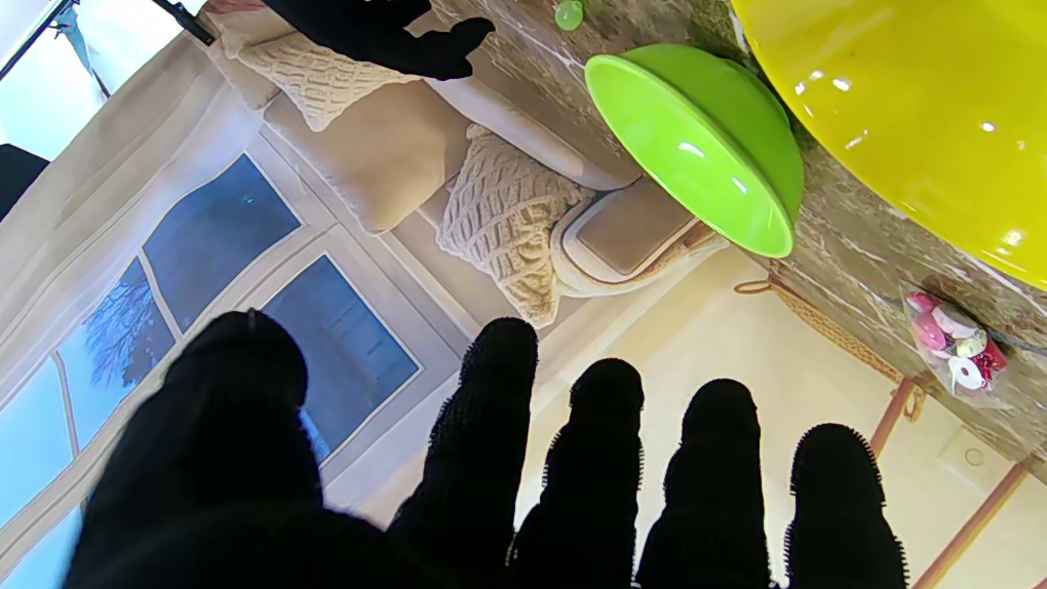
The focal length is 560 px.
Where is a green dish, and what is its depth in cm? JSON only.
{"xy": [690, 110], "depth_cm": 23.9}
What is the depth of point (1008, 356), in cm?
30.8
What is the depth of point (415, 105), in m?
0.772
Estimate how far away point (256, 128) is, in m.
0.823
